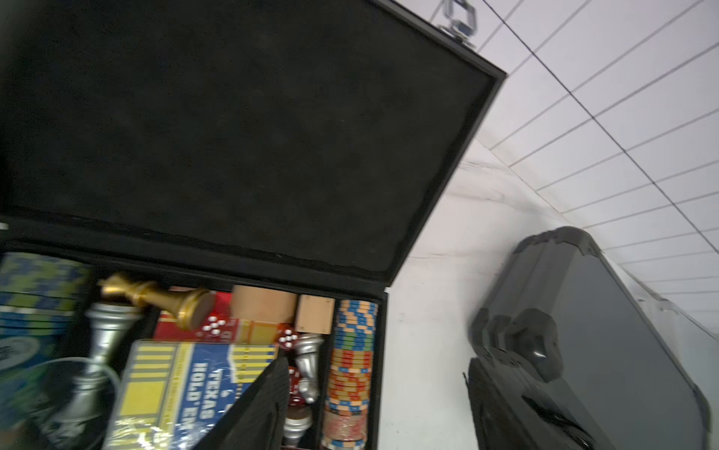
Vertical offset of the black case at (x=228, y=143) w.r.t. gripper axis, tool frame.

Up by 54 millimeters.

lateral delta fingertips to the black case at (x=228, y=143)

Left by 102 millimeters.

